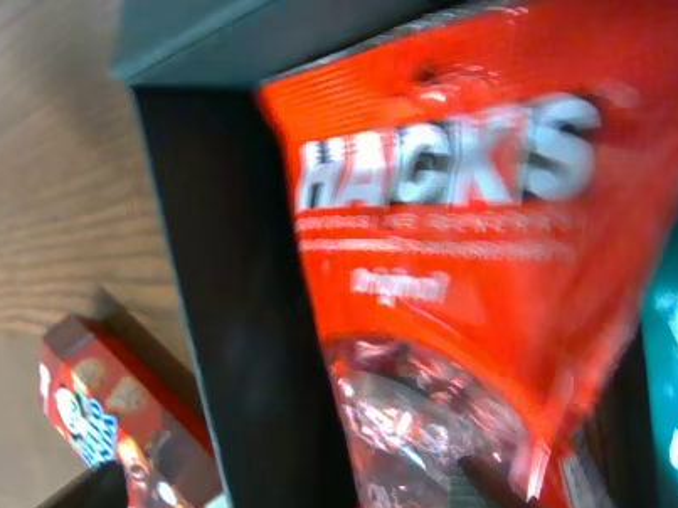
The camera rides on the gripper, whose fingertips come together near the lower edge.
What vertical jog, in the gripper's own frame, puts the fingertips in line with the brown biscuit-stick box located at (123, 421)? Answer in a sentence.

The up/down move of the end effector in its own frame that lines it up with the brown biscuit-stick box located at (123, 421) is 10.7 cm down.

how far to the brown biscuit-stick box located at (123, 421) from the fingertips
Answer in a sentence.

The separation between the fingertips and the brown biscuit-stick box located at (123, 421) measures 21.3 cm.

